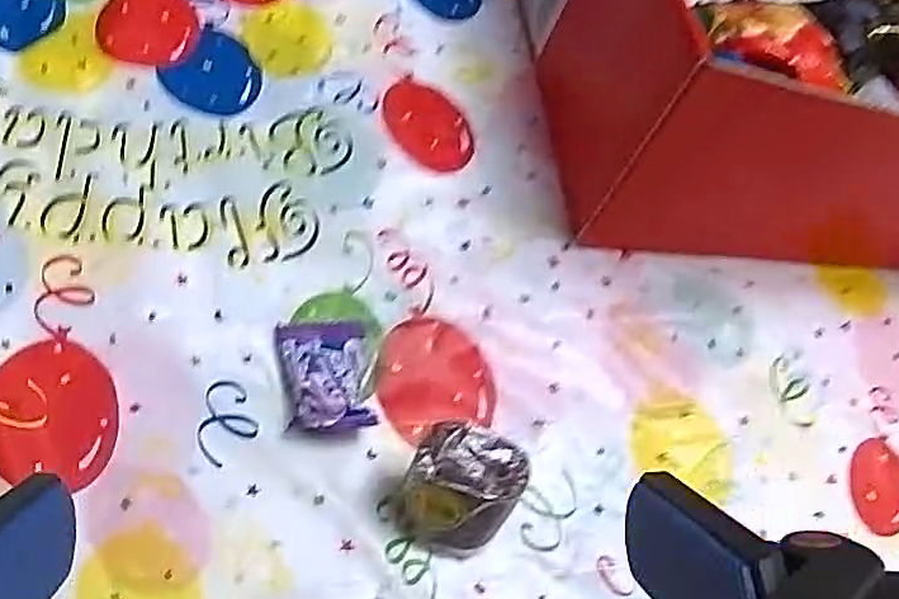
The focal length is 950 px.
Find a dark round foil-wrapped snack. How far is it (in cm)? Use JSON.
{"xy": [463, 485], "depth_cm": 26.5}
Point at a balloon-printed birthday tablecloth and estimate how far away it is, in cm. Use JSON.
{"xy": [615, 328], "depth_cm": 34.0}
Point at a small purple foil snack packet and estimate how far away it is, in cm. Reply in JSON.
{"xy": [322, 377], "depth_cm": 29.8}
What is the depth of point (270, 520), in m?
0.277
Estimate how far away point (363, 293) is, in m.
0.325
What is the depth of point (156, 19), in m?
0.379
